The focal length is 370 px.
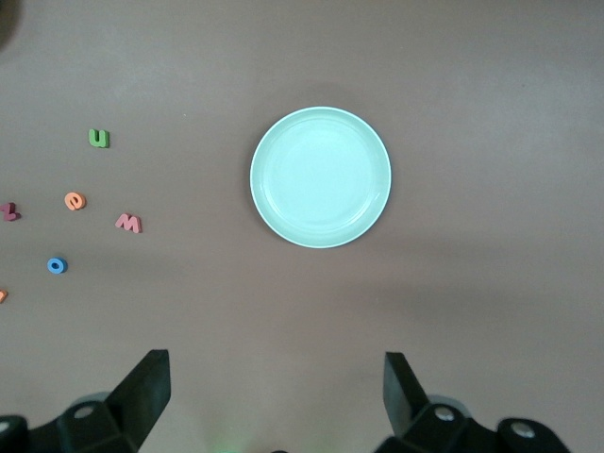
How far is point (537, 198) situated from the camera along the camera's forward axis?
1.792 ft

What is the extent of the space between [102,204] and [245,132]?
24.4 cm

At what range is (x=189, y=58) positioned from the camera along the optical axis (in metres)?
0.500

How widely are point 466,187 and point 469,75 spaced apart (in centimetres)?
15.6

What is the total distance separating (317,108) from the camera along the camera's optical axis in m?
0.491

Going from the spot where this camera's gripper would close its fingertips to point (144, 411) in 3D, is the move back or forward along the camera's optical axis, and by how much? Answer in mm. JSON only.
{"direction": "back", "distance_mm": 37}

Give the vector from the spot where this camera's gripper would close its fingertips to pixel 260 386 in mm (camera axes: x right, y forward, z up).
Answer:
(-65, 457, -211)

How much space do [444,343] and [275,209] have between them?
1.164 feet

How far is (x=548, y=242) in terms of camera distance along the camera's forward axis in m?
0.562

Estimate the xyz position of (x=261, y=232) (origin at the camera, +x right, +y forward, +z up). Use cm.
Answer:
(-6.5, 55.8, -0.7)

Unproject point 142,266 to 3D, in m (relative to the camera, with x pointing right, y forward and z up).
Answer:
(-0.253, 0.571, -0.060)

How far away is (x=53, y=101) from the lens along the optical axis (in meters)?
0.512

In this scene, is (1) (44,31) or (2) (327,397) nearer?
(1) (44,31)

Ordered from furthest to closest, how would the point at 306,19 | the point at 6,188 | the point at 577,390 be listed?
1. the point at 577,390
2. the point at 6,188
3. the point at 306,19

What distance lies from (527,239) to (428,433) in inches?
22.05

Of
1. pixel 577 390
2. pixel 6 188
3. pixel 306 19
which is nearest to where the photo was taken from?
pixel 306 19

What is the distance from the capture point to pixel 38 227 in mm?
555

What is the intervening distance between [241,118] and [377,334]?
39.9 centimetres

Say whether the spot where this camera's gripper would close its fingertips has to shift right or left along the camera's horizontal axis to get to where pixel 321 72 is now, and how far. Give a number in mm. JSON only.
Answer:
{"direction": "right", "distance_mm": 34}

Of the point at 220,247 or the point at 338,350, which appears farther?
the point at 338,350

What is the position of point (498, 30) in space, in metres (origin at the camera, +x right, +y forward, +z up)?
(0.265, 0.493, 0.269)

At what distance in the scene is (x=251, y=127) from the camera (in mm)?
522

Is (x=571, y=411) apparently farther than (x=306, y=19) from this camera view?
Yes

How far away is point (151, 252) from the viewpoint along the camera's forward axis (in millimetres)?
565

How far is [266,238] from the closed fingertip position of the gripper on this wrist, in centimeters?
40.1

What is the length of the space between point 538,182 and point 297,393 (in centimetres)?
51.0

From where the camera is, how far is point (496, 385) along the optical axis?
24.42 inches
